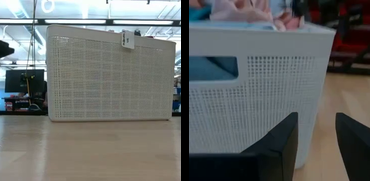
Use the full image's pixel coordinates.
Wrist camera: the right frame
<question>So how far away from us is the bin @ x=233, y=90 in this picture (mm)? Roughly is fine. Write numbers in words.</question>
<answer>One hundred eighty-five millimetres.</answer>
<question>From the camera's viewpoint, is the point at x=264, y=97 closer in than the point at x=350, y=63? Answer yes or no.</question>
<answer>Yes.</answer>
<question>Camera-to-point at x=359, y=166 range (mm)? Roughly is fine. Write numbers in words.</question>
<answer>Sixty-nine millimetres.</answer>
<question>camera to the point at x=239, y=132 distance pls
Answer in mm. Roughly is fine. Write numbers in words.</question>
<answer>Two hundred eleven millimetres.</answer>
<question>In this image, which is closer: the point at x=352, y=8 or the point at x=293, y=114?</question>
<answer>The point at x=293, y=114.</answer>
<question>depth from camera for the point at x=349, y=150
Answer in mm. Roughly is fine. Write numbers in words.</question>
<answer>Eighty-one millimetres.</answer>
